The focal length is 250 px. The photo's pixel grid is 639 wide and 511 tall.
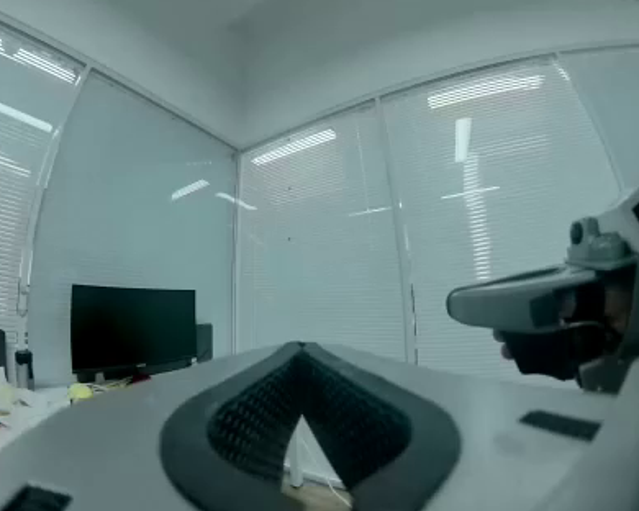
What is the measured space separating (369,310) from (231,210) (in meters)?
1.271

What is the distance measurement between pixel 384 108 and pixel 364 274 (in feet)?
3.492

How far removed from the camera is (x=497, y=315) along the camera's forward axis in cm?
14.4

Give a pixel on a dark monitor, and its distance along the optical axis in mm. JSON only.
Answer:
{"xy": [133, 330], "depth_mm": 942}

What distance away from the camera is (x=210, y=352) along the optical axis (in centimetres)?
146.5

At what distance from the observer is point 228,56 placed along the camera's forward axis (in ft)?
6.228

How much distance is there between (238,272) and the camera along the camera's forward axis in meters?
1.785

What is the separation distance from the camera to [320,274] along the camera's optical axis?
1.500m

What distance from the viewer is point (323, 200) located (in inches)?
60.84

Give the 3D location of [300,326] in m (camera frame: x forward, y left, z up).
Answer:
(1.516, 0.112, -0.443)

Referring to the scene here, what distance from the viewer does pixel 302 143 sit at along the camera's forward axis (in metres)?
1.676

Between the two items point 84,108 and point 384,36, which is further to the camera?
point 384,36

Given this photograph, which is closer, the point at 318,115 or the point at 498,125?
the point at 498,125

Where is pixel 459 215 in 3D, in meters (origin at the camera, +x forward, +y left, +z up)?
(1.199, -0.731, 0.193)

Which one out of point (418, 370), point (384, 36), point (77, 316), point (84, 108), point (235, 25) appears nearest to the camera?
point (418, 370)

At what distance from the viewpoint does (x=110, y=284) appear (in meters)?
1.000

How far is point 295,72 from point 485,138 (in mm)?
1615

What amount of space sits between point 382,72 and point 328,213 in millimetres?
1096
